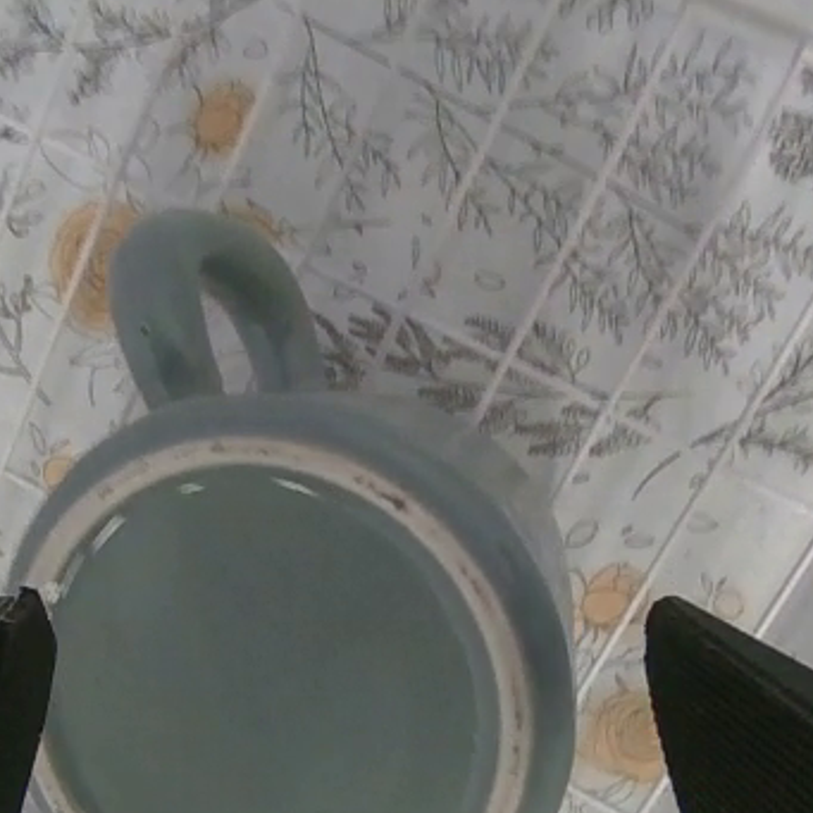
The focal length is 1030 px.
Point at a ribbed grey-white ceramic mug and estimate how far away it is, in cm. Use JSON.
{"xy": [292, 549], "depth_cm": 16.1}
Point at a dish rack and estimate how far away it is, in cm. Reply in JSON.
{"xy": [504, 96], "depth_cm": 26.8}
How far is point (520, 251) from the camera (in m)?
0.273
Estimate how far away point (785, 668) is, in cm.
11.0
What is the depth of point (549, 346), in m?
0.275
